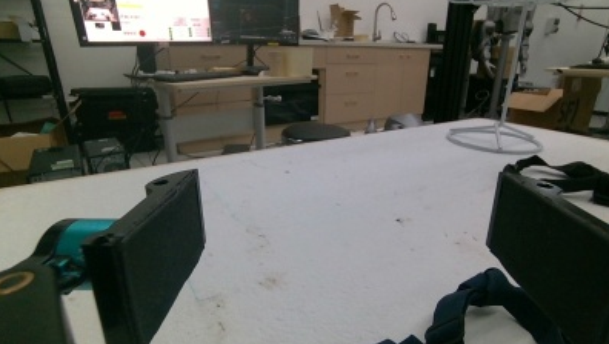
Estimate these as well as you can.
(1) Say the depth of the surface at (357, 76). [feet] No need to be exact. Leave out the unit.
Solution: 10
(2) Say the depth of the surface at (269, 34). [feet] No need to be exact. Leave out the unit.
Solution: 6
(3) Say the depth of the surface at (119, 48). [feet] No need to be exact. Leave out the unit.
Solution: 8
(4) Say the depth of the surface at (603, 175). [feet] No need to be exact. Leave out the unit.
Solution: 1
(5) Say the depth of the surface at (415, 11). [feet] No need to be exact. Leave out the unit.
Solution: 11
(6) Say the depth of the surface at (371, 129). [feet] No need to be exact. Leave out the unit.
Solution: 9
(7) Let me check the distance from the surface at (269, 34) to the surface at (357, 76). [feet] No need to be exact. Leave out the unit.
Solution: 5
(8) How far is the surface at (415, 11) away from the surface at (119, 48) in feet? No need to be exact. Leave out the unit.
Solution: 9
